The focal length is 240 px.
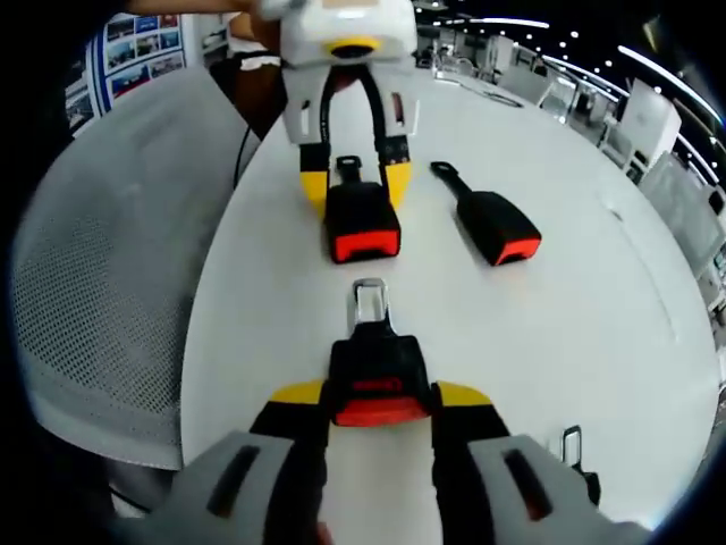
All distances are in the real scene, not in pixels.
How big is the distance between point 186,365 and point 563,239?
36.9 cm

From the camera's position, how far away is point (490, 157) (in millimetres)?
295

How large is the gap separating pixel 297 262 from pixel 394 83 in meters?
0.152

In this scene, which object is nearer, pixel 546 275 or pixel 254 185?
pixel 546 275

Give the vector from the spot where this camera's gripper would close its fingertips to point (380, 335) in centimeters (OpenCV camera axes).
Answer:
(0.1, -3.0, 0.2)

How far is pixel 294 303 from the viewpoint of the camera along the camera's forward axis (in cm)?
15.7

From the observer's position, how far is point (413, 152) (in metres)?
0.283

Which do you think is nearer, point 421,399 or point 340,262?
point 421,399

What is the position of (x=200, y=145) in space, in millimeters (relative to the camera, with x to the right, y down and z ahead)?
(-217, -166, 210)

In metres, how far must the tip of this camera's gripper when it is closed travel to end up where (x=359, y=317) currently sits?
0.046

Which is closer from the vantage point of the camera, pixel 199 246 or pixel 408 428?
pixel 408 428

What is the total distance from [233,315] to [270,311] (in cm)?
3.1

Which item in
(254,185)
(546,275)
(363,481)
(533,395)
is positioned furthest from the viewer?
(254,185)

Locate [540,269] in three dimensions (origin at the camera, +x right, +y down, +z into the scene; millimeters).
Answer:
(151, -7, 176)

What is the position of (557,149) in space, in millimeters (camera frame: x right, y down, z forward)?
(455, -313, 390)

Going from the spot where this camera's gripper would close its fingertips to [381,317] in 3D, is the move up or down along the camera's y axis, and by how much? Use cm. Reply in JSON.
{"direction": "up", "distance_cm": 3.6}

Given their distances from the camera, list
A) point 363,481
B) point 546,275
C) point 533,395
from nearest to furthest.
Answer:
point 363,481, point 533,395, point 546,275

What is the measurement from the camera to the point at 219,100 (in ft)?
0.760

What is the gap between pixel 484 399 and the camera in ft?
0.265

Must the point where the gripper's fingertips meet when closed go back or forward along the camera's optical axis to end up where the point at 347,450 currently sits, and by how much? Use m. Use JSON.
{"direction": "back", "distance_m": 0.020}

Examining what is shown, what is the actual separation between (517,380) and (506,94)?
136.4 cm

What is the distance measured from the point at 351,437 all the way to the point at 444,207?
0.204 metres

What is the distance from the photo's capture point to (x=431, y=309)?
6.12 inches

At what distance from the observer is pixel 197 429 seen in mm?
101

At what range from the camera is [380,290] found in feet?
0.536

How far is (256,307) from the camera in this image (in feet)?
0.507

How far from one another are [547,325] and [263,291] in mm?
216
